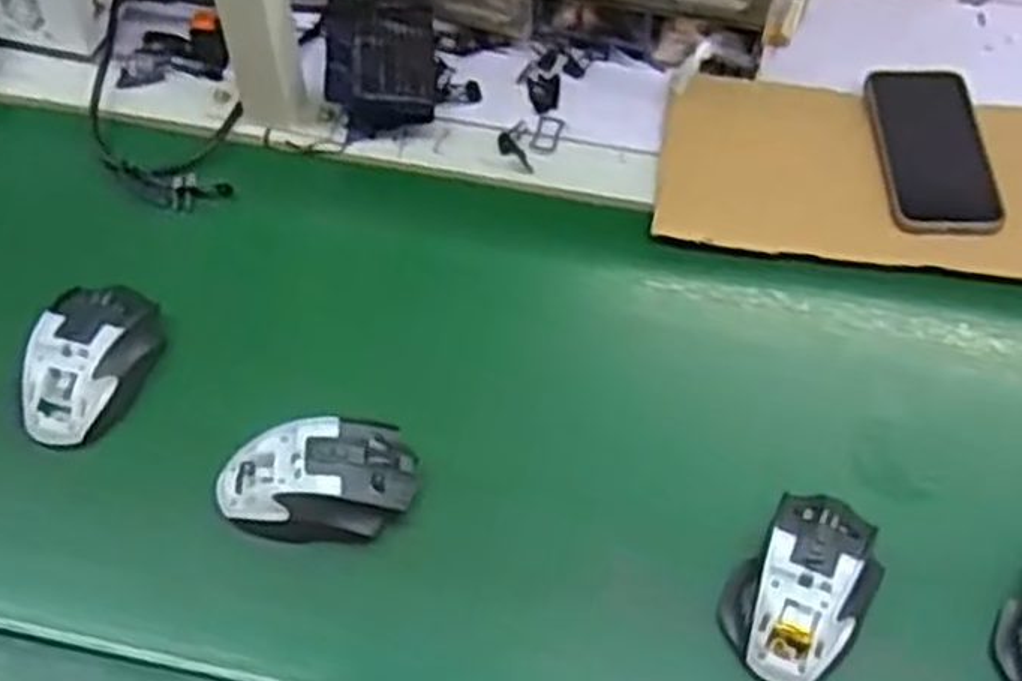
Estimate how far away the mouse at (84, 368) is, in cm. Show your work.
Opposite edges: (80, 287), (80, 448)
Physical size across the view: about 10.3 cm
Size in the image = 448 - 287 = 161 px
Focal length: about 1130 px
Distance = focal length * physical size / size in the image = 1130 * 10.3 / 161 = 72.3 cm
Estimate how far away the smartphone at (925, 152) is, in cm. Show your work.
Opposite edges: (913, 71), (953, 234)
Physical size across the view: about 12.2 cm
Size in the image = sqrt((953 - 913)^2 + (234 - 71)^2) = 168 px
Distance = focal length * physical size / size in the image = 1130 * 12.2 / 168 = 82.1 cm
